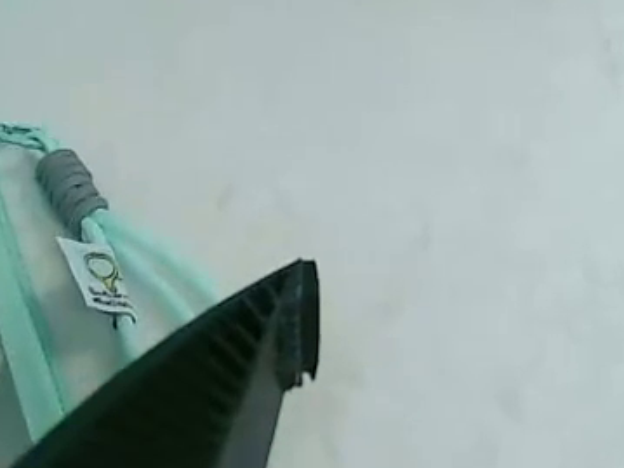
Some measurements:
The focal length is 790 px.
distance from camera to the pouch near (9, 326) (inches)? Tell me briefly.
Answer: Along the camera's viewing axis, the pouch near (9, 326) is 10.1 inches out.
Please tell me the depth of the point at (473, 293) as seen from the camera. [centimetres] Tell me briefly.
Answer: The point at (473, 293) has a depth from the camera of 27.2 centimetres.
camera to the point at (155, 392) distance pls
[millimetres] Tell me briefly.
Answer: The distance between the lens and the point at (155, 392) is 103 millimetres.
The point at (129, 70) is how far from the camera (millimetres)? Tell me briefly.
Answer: The z-distance from the camera to the point at (129, 70) is 336 millimetres.
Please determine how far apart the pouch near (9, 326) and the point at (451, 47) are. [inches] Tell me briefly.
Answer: The pouch near (9, 326) and the point at (451, 47) are 8.2 inches apart.
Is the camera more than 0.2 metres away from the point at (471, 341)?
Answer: yes
